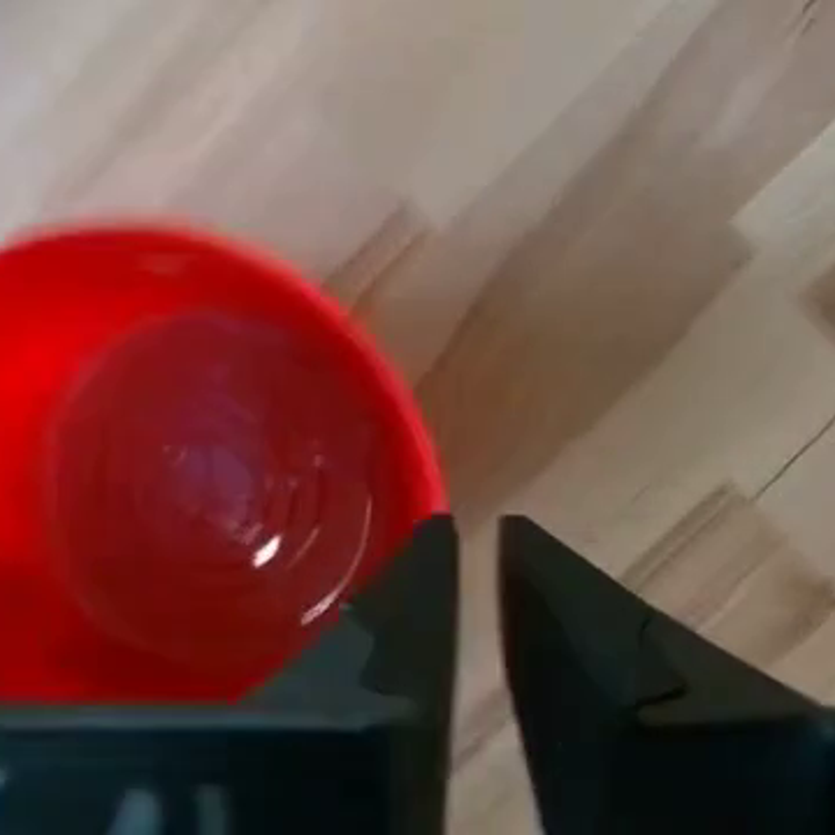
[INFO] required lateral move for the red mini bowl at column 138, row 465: left
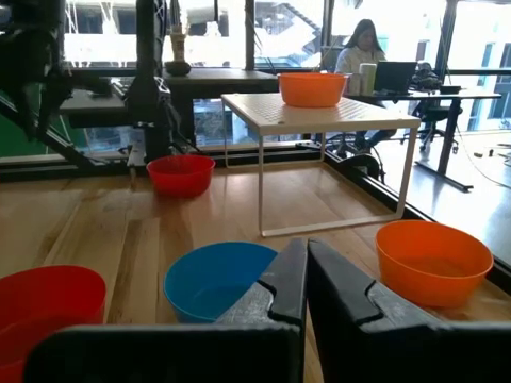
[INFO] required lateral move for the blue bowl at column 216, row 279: left
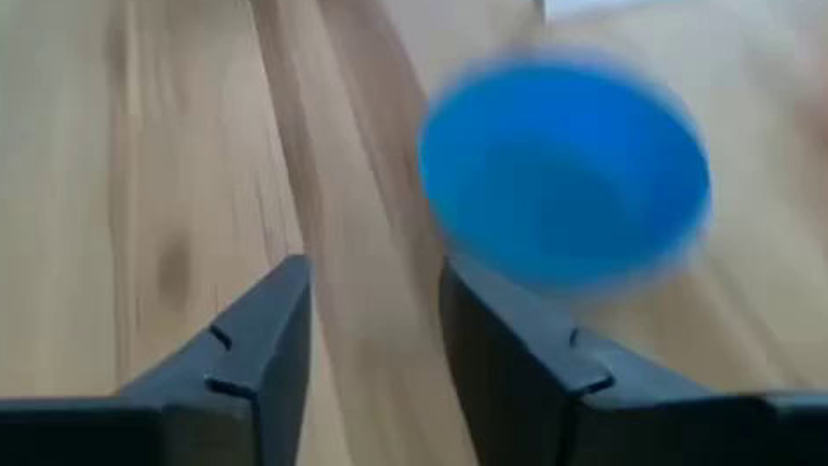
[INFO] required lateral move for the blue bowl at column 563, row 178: right
